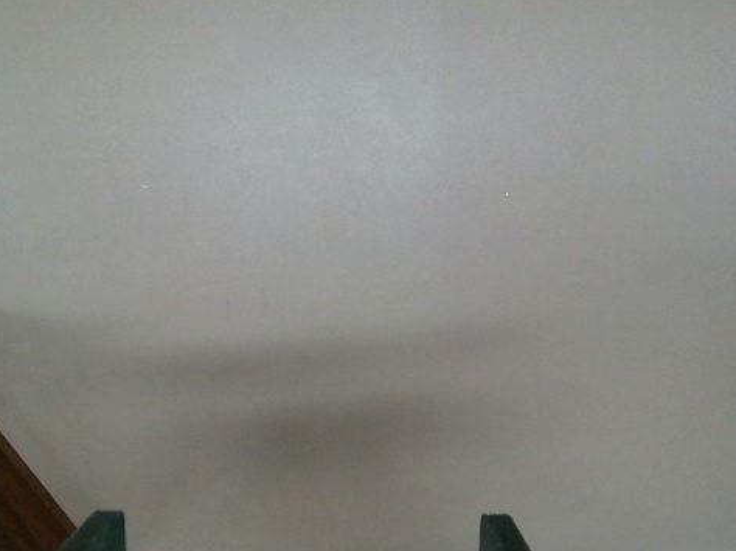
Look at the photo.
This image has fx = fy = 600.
From where the camera sits, does the surface at (89, 539) lie nearer than the surface at (225, 457)?
(A) Yes (B) No
Answer: A
What is the distance between the surface at (267, 350) and the surface at (455, 266), measured point to point?
(A) 0.138 m (B) 0.199 m
Answer: B
I'm checking: the surface at (267, 350) further than 0.92 m from the camera?
(A) Yes (B) No
Answer: B
In this picture, how far from the camera is the surface at (455, 266)?
(A) 0.580 m (B) 1.262 m (C) 0.393 m (D) 0.856 m
Answer: A
Estimate the true distance between the surface at (225, 457) and the surface at (249, 137).
(A) 0.315 m (B) 0.673 m
Answer: A
What's the spatial distance between the surface at (564, 463) and the surface at (524, 525)?
(A) 0.079 m (B) 0.113 m
Answer: A
